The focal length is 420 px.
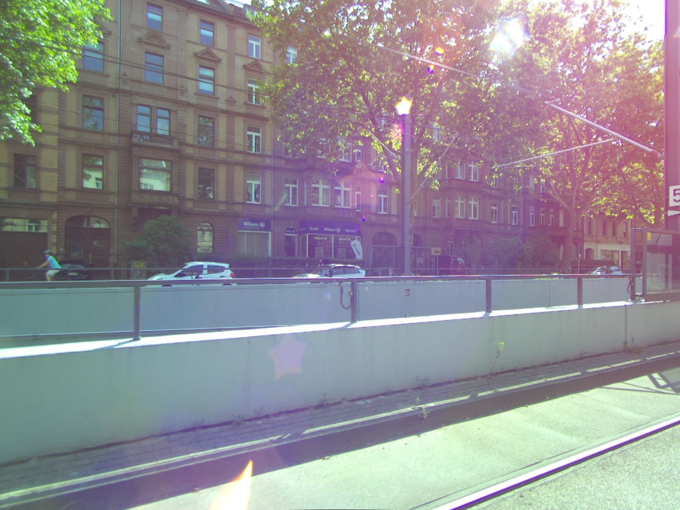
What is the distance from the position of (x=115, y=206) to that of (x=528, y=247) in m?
36.6

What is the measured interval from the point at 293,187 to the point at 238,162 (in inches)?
353

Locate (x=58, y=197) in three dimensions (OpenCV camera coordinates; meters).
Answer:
(-17.35, -3.40, 25.98)

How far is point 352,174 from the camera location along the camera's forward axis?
116 feet

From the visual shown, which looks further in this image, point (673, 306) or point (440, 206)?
point (440, 206)

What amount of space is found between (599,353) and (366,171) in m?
32.5

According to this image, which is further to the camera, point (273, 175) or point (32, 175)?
point (273, 175)

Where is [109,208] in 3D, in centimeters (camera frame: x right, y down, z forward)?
(-1511, -295, 2751)

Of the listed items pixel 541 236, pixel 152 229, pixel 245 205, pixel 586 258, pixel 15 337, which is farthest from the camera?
pixel 586 258

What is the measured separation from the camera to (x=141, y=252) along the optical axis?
22845 mm

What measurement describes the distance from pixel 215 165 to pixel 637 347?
29169 millimetres

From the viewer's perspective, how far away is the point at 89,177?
3180cm

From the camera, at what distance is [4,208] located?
81.1 ft

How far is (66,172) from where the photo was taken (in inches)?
1038

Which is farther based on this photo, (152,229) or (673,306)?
(152,229)

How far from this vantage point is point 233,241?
3158cm

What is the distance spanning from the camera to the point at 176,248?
25.3 metres

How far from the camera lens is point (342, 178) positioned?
35119 millimetres

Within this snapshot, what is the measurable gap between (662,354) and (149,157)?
2878 cm

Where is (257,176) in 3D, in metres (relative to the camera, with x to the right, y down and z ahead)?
(-6.46, -5.88, 32.78)

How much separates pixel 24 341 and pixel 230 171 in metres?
23.6

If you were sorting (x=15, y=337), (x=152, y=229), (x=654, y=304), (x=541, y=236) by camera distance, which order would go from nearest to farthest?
1. (x=654, y=304)
2. (x=15, y=337)
3. (x=152, y=229)
4. (x=541, y=236)

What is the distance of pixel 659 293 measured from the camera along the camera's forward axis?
23.5 feet
